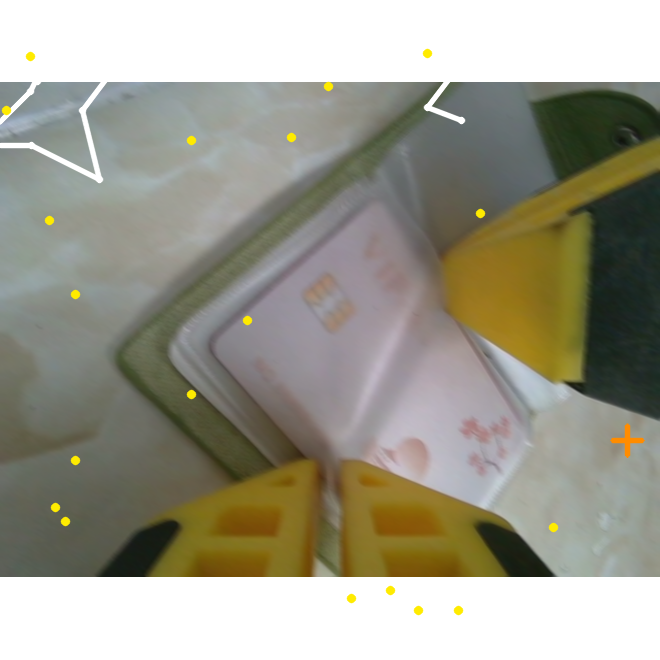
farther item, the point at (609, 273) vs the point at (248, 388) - The point at (248, 388)
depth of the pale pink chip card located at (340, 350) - 10.4 centimetres
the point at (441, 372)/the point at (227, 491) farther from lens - The point at (441, 372)
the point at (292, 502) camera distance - 7.0 centimetres
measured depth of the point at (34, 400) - 7.2 centimetres
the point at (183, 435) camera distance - 8.5 centimetres
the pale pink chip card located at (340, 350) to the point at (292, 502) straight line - 4.3 centimetres
